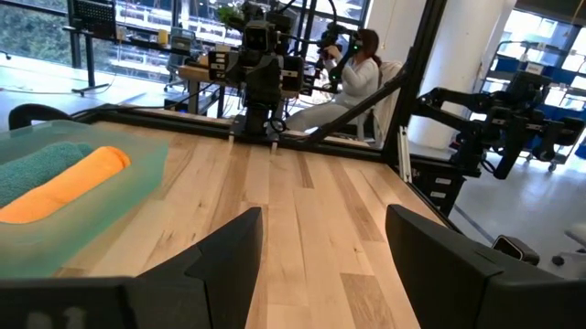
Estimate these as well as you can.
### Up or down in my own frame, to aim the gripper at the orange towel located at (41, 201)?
down

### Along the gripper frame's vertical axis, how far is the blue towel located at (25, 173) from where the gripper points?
down: 3.0 inches

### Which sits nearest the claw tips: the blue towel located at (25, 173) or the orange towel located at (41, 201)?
the orange towel

